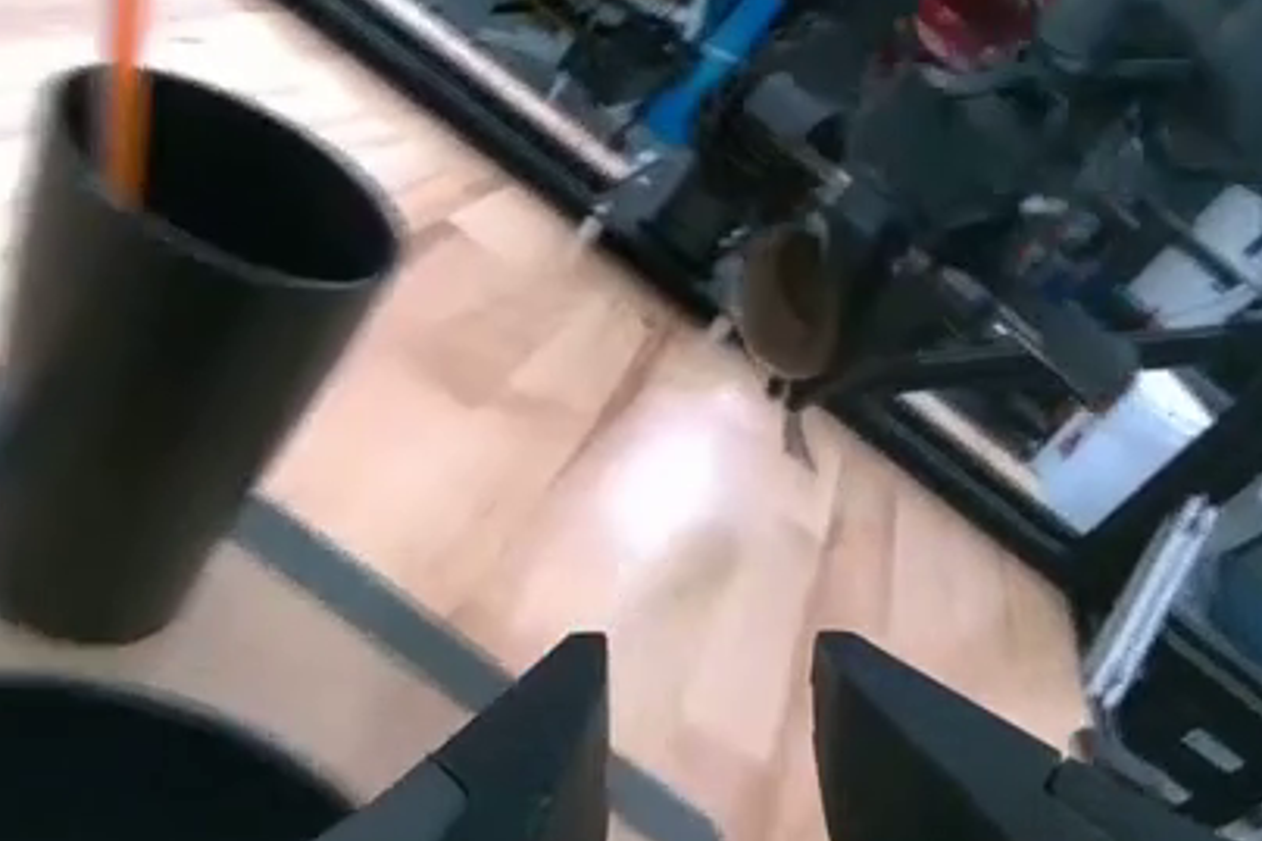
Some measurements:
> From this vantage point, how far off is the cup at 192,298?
It's 193 mm away.
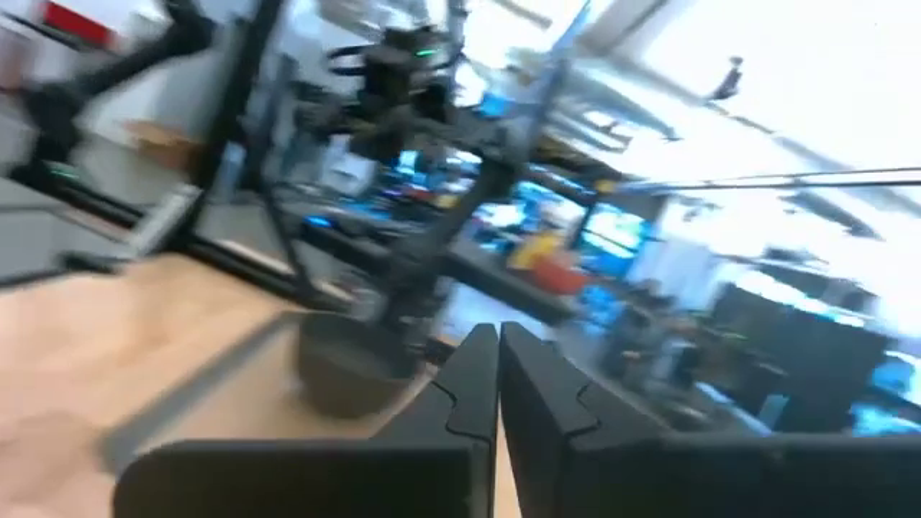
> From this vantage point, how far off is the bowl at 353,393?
It's 456 mm away.
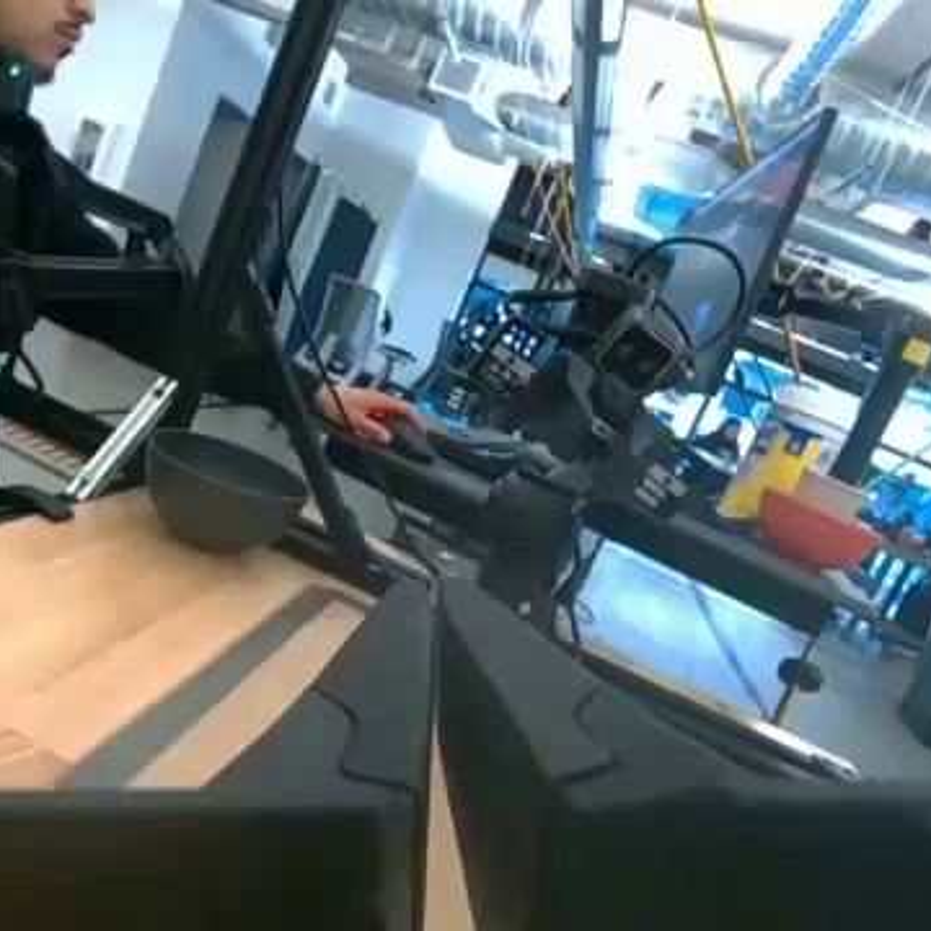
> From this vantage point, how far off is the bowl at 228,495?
It's 706 mm away.
